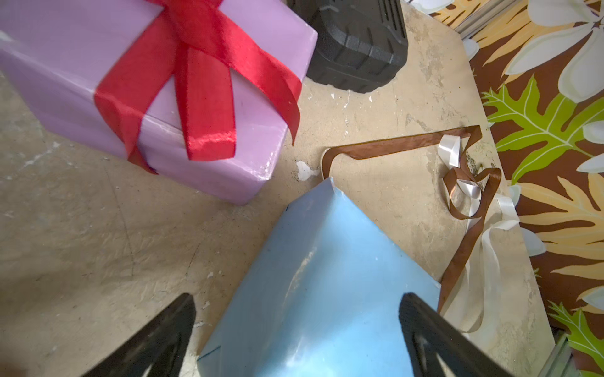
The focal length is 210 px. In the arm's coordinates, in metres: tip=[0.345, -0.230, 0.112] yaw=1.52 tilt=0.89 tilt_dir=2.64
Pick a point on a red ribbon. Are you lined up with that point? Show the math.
Red ribbon: pixel (209, 143)
Spot straight below the gripper: (279, 297)
Offset right in the picture ≈ -0.046 m
Offset up in the picture ≈ 0.065 m
Picture right, in the arm's axes = (cos(yaw), sin(yaw)) = (cos(1.52), sin(1.52)) = (0.051, 0.999)
Picture up, in the arm's axes = (-sin(yaw), cos(yaw)) = (-0.999, 0.051)
Move = offset right * picture right + offset up * picture up = -0.046 * (0.051, 0.999) + 0.065 * (-0.999, 0.051) = (-0.067, -0.043) m
New position = tip + move = (0.345, -0.230) + (-0.067, -0.043) = (0.278, -0.273) m
Length of the move = sqrt((-0.067)^2 + (-0.043)^2) = 0.080 m
Lined up (within 0.02 m)? 0.080 >= 0.02, so no
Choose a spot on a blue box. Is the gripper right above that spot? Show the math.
Blue box: pixel (310, 277)
Spot straight below the gripper: (279, 297)
Offset right in the picture ≈ 0.017 m
Offset up in the picture ≈ 0.009 m
Picture right, in the arm's axes = (cos(yaw), sin(yaw)) = (cos(1.52), sin(1.52)) = (0.051, 0.999)
Picture up, in the arm's axes = (-sin(yaw), cos(yaw)) = (-0.999, 0.051)
Move = offset right * picture right + offset up * picture up = 0.017 * (0.051, 0.999) + 0.009 * (-0.999, 0.051) = (-0.008, 0.017) m
New position = tip + move = (0.345, -0.230) + (-0.008, 0.017) = (0.337, -0.213) m
Length of the move = sqrt((-0.008)^2 + 0.017^2) = 0.019 m
Lined up (within 0.02 m)? 0.019 < 0.02, so yes
